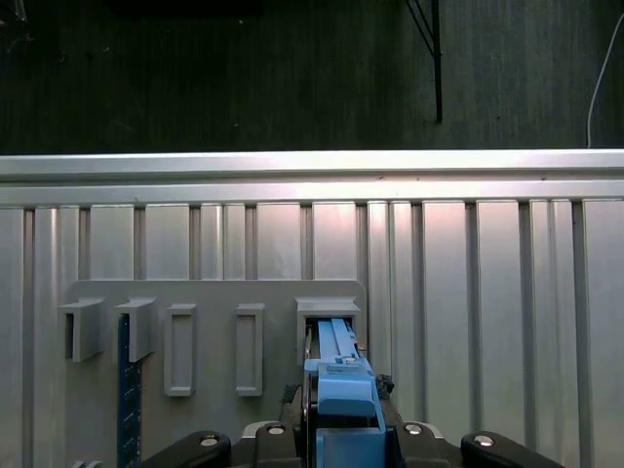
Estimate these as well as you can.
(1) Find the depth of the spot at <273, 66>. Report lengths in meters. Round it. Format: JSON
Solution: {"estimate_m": 1.11}
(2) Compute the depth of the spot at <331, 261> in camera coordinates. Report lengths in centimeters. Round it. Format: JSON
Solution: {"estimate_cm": 28}
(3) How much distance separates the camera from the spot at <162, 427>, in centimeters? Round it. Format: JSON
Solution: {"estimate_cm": 26}
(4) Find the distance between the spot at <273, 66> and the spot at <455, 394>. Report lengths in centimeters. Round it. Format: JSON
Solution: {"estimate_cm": 105}
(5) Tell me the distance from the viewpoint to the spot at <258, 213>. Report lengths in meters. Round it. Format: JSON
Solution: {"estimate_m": 0.28}
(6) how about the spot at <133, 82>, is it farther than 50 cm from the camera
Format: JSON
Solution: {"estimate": true}
